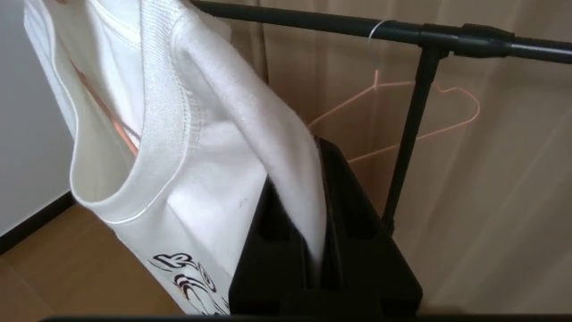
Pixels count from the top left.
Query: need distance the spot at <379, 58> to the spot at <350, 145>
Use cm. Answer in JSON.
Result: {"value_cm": 28}
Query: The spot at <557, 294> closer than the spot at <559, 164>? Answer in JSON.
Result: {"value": false}
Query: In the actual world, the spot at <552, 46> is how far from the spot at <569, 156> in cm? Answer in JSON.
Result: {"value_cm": 39}
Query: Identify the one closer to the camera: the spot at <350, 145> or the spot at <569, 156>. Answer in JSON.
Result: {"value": "spot at <569, 156>"}
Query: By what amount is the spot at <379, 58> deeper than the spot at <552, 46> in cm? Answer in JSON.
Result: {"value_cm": 34}
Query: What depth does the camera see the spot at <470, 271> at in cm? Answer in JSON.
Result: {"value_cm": 86}
